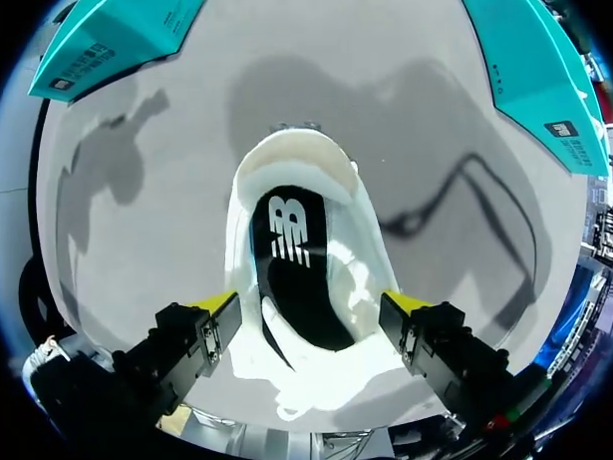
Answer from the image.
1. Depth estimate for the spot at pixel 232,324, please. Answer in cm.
9.4 centimeters
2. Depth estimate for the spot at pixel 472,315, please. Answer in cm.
21.4 centimeters
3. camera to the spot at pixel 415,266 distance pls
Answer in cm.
20.0 centimeters
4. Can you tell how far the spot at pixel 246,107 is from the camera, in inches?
6.8 inches
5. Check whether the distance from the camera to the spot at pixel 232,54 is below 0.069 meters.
no
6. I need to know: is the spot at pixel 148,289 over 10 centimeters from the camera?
yes
